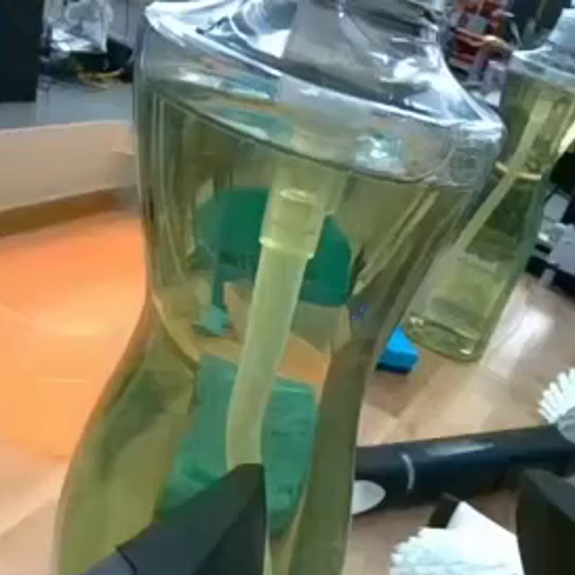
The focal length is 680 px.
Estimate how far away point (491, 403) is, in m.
0.47
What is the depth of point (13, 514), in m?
0.27
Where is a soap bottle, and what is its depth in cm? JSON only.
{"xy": [552, 91], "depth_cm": 39.6}
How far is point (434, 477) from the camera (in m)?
0.33
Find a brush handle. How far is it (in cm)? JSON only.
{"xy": [468, 464], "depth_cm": 34.2}
